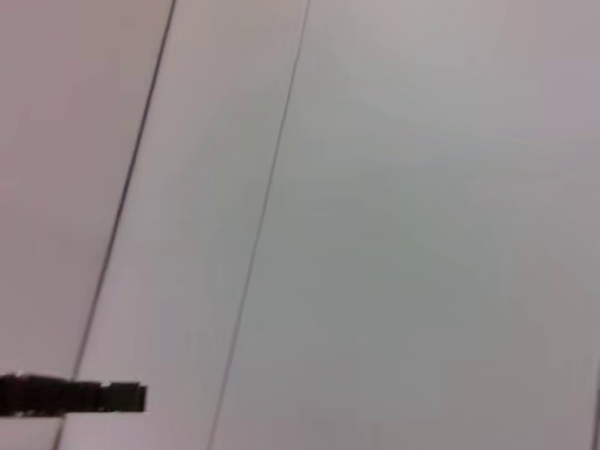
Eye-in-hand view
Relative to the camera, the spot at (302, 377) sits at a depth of 54.7 centimeters.
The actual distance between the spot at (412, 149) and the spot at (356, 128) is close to 7.0 centimeters.
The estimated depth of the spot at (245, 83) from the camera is 68.9 centimeters.
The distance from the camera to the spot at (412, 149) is 51.4 centimeters.
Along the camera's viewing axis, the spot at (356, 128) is 56.0 centimeters out.
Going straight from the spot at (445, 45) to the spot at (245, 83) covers 26.5 centimeters.
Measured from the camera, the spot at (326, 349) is 53.5 centimeters away.
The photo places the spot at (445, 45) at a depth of 51.3 centimeters.
